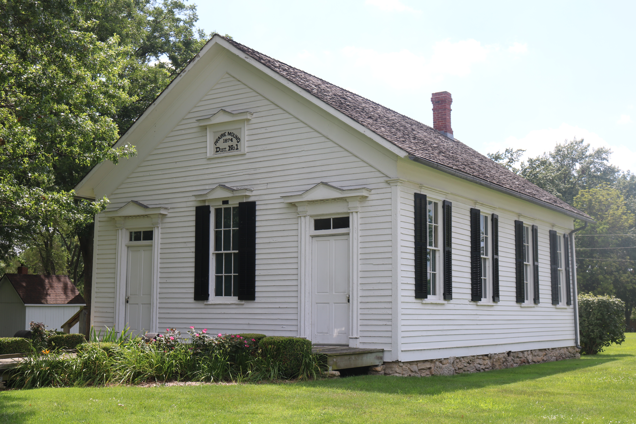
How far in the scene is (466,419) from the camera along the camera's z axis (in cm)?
712

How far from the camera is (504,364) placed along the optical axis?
48.0ft

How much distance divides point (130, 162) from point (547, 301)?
37.9ft

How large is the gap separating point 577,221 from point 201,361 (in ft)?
139

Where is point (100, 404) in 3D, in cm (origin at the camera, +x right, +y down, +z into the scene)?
(-269, 238, 782)

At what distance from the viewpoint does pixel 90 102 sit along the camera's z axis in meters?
14.6

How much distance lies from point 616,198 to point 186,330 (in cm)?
5126

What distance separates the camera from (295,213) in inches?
492

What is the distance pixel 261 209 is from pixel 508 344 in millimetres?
6749

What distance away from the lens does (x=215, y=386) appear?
906 centimetres

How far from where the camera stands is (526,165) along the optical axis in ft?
157

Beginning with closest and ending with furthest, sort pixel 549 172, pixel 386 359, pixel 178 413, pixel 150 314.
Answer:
1. pixel 178 413
2. pixel 386 359
3. pixel 150 314
4. pixel 549 172

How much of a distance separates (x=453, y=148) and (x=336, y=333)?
7296 millimetres

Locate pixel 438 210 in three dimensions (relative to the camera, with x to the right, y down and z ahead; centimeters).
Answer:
(241, -3, 1266)

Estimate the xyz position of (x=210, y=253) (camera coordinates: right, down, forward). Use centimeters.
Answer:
(-231, 88, 1351)

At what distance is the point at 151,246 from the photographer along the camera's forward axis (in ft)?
47.6

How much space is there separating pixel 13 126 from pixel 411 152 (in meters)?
7.47

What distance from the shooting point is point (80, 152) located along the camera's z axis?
13297mm

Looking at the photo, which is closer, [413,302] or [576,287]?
[413,302]

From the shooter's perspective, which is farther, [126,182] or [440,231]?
[126,182]

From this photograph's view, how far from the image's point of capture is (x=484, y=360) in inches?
542

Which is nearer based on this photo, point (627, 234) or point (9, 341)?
point (9, 341)

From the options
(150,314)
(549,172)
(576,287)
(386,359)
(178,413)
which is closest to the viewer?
(178,413)
